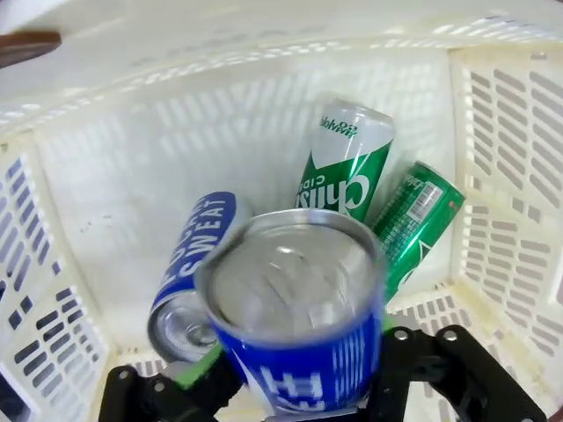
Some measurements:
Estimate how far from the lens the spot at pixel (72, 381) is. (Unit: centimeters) 19.6 centimeters
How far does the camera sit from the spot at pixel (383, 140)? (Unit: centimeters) 19.6 centimeters
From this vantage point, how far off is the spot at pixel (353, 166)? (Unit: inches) 7.8 inches
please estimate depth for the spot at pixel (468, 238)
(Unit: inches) 10.4 inches
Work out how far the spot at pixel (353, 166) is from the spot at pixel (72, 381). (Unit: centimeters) 27.3 centimeters
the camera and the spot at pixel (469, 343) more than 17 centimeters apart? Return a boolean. False
